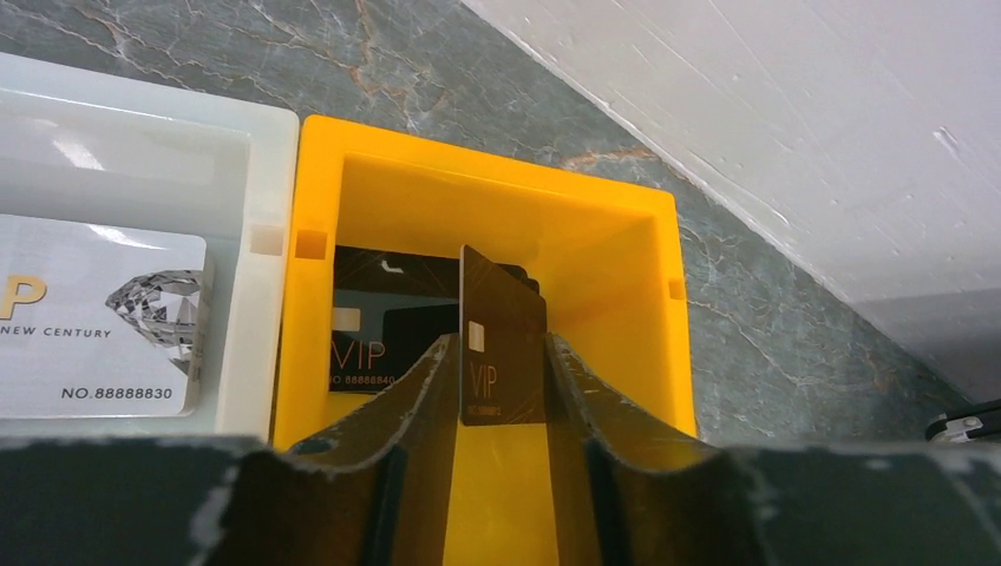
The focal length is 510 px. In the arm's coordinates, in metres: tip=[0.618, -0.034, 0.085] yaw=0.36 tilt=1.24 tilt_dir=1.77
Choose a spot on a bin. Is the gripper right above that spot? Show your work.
Bin: pixel (615, 307)
Spot straight below the gripper: (489, 353)
Offset right in the image ~ 0.047 m
Offset up in the image ~ 0.020 m
Image right, in the arm's axes = (cos(yaw), sin(yaw)) = (cos(0.36), sin(0.36)) = (0.936, 0.352)
Image up, in the arm's axes = (-sin(yaw), cos(yaw)) = (-0.352, 0.936)
Move = offset right * image right + offset up * image up = 0.047 * (0.936, 0.352) + 0.020 * (-0.352, 0.936) = (0.037, 0.035) m
Goal = tip + move = (0.618, -0.034) + (0.037, 0.035) = (0.655, 0.001) m
Length of the move = sqrt(0.037**2 + 0.035**2) = 0.051 m
Lined up (within 0.02 m)? 0.051 >= 0.02, so no
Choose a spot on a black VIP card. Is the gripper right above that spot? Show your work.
Black VIP card: pixel (505, 355)
Spot straight below the gripper: (489, 353)
Offset right in the image ~ 0.009 m
Offset up in the image ~ 0.001 m
Image right, in the arm's axes = (cos(yaw), sin(yaw)) = (cos(0.36), sin(0.36)) = (0.936, 0.352)
Image up, in the arm's axes = (-sin(yaw), cos(yaw)) = (-0.352, 0.936)
Move = offset right * image right + offset up * image up = 0.009 * (0.936, 0.352) + 0.001 * (-0.352, 0.936) = (0.008, 0.004) m
Goal = tip + move = (0.618, -0.034) + (0.008, 0.004) = (0.626, -0.030) m
Length of the move = sqrt(0.008**2 + 0.004**2) = 0.009 m
Lined up (within 0.02 m)? 0.009 < 0.02, so yes
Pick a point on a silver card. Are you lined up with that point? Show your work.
Silver card: pixel (100, 320)
Spot straight below the gripper: (489, 353)
Offset right in the image ~ -0.106 m
Offset up in the image ~ 0.006 m
Image right, in the arm's axes = (cos(yaw), sin(yaw)) = (cos(0.36), sin(0.36)) = (0.936, 0.352)
Image up, in the arm's axes = (-sin(yaw), cos(yaw)) = (-0.352, 0.936)
Move = offset right * image right + offset up * image up = -0.106 * (0.936, 0.352) + 0.006 * (-0.352, 0.936) = (-0.101, -0.032) m
Goal = tip + move = (0.618, -0.034) + (-0.101, -0.032) = (0.517, -0.066) m
Length of the move = sqrt((-0.101)**2 + (-0.032)**2) = 0.106 m
Lined up (within 0.02 m)? 0.106 >= 0.02, so no
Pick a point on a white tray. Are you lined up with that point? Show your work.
White tray: pixel (142, 155)
Spot straight below the gripper: (489, 353)
Offset right in the image ~ -0.097 m
Offset up in the image ~ 0.041 m
Image right, in the arm's axes = (cos(yaw), sin(yaw)) = (cos(0.36), sin(0.36)) = (0.936, 0.352)
Image up, in the arm's axes = (-sin(yaw), cos(yaw)) = (-0.352, 0.936)
Move = offset right * image right + offset up * image up = -0.097 * (0.936, 0.352) + 0.041 * (-0.352, 0.936) = (-0.105, 0.004) m
Goal = tip + move = (0.618, -0.034) + (-0.105, 0.004) = (0.513, -0.030) m
Length of the move = sqrt((-0.105)**2 + 0.004**2) = 0.105 m
Lined up (within 0.02 m)? 0.105 >= 0.02, so no
